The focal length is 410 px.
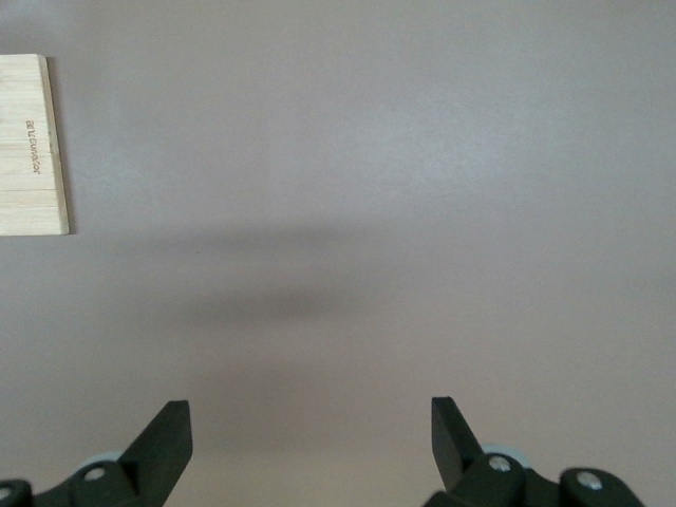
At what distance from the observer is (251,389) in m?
0.606

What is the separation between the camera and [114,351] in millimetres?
612

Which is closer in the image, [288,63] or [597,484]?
[597,484]

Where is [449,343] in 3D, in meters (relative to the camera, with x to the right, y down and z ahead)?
(0.153, 0.125, 0.575)

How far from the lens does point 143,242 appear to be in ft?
1.906

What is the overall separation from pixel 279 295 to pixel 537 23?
1.582ft

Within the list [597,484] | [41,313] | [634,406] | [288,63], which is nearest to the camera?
[597,484]

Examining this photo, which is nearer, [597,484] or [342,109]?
[597,484]

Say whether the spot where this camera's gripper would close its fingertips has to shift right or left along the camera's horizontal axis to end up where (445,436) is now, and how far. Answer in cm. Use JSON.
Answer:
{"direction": "right", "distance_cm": 4.4}

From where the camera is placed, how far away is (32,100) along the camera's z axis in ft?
1.778

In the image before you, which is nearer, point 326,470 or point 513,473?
point 513,473

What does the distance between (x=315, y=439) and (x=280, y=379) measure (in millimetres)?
108

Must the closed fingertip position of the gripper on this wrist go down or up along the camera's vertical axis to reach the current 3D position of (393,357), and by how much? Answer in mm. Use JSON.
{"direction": "down", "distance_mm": 87}

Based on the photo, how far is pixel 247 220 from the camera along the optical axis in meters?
0.566

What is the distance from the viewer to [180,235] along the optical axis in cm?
57.6

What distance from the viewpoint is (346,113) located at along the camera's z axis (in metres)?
0.533

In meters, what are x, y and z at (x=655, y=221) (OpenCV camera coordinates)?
(0.411, -0.044, 0.529)

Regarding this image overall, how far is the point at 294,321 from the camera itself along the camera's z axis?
0.585 m

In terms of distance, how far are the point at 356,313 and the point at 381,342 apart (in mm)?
56

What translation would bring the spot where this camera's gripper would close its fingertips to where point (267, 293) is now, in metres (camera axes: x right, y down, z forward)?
(-0.093, -0.006, 0.417)

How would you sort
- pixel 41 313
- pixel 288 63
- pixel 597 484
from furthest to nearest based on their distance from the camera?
1. pixel 41 313
2. pixel 288 63
3. pixel 597 484

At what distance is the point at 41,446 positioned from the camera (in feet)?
2.122

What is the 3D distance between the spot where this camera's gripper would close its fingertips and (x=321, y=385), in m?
0.454

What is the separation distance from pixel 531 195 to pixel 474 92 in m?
0.153

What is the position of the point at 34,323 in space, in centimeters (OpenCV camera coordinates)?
(-46.4, 10.4, 61.3)

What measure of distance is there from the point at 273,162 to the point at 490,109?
0.291 metres

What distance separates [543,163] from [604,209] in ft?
0.336
